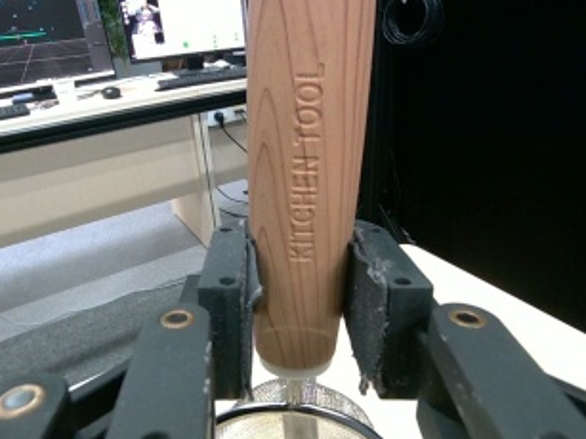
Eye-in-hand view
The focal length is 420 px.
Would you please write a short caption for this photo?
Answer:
A kitchen utensil's wood-grain handle held between a gripper's jaws.
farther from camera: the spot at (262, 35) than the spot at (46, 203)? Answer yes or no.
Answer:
no
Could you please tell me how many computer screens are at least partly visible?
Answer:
There are two computer screens partly visible.
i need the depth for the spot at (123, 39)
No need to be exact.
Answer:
1.7 m
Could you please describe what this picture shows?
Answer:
A dark gripper holds a brown wood-grain handle upright above a pale surface, with a desk and computer equipment in the background.
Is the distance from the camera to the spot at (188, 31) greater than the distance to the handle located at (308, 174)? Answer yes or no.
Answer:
yes
